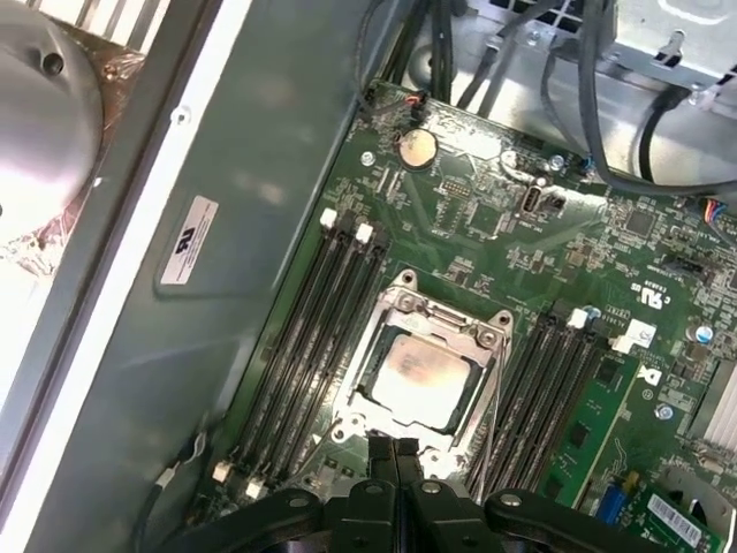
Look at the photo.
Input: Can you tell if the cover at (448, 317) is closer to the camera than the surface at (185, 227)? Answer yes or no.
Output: no
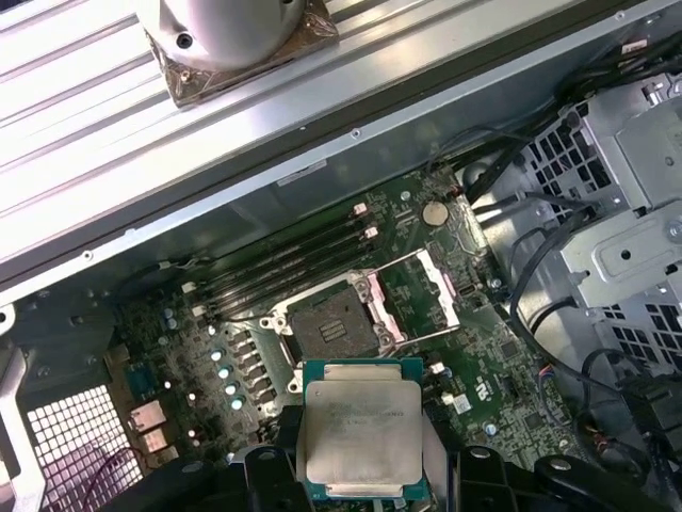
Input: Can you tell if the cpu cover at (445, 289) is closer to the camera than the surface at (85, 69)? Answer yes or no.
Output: yes
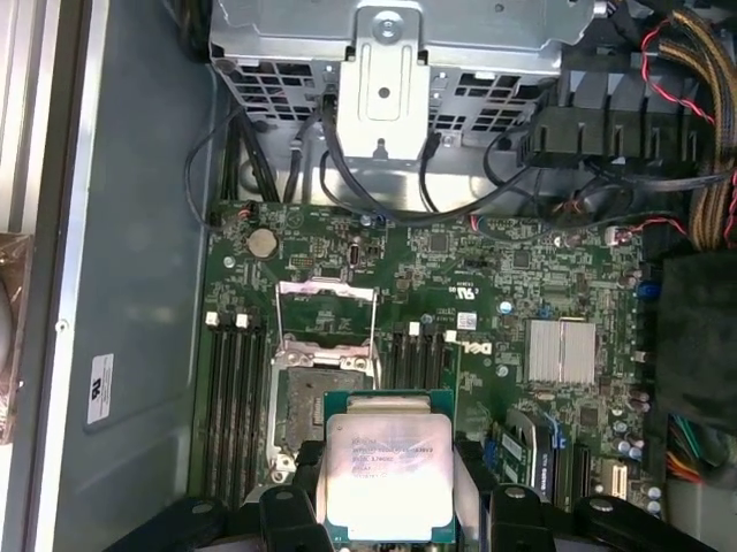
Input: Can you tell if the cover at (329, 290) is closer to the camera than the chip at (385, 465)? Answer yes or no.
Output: no
